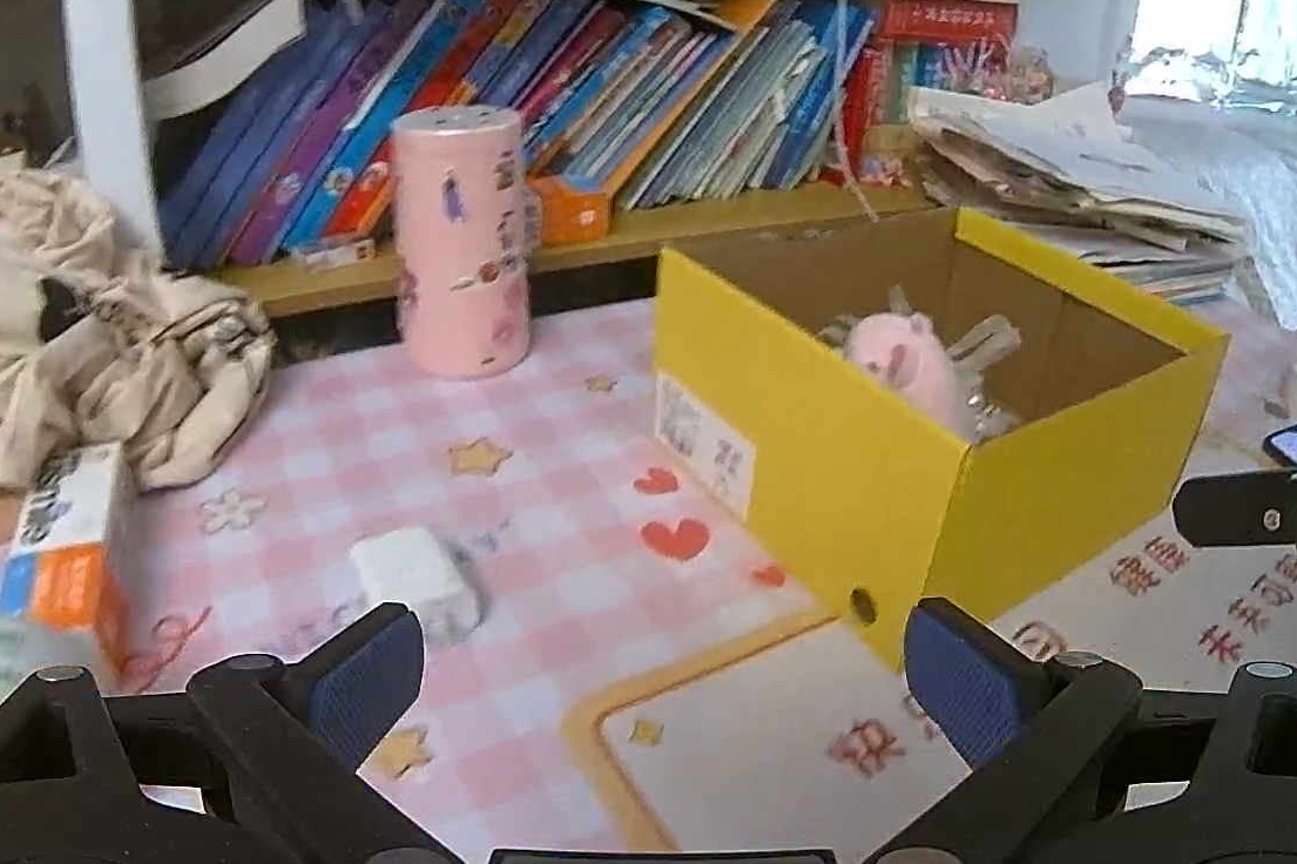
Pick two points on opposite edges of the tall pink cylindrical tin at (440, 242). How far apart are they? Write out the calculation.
Actual size: about 8.1 cm
Opposite edges: (396, 244), (524, 240)
Size in the image = sqrt((524 - 396)^2 + (244 - 240)^2) = 128 px
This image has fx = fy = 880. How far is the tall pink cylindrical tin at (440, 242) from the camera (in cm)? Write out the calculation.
Depth = focal length * actual size / size in the image = 880 * 8.1 / 128 = 55.7 cm
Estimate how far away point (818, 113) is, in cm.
80.3
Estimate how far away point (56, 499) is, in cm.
35.9
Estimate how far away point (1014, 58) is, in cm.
87.3
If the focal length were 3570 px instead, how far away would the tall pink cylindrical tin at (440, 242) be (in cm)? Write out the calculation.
Depth = focal length * actual size / size in the image = 3570 * 8.1 / 128 = 225.9 cm
